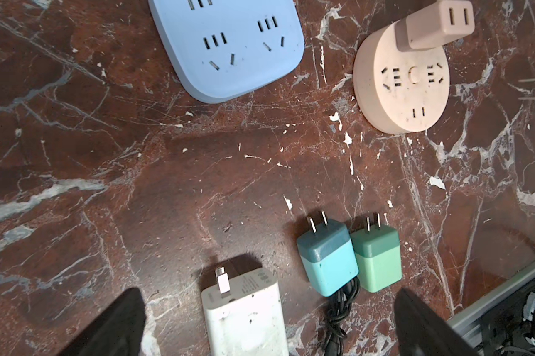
Q1. Gripper should approach the white charger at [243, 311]. Up or down in the image?
A1. down

Q2. In the wrist camera image, does the green plug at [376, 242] need to be moved right or left to be at the white charger?
A2. left

Q3. Image question: is the green plug up or down from the white charger?
A3. up

Q4. Would the gripper's fingertips pass the green plug on a forward move of 8 inches?
A4. yes

Q5. Will moving the gripper forward by 1.1 inches undershoot the white charger at the fingertips?
A5. yes

